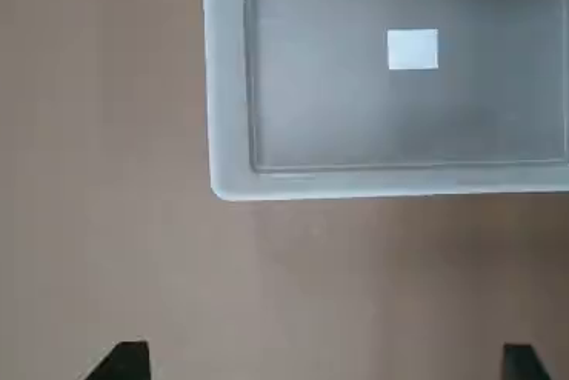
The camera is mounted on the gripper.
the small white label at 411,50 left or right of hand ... right
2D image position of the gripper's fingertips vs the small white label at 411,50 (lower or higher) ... lower
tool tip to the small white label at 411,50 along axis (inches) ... 16.3
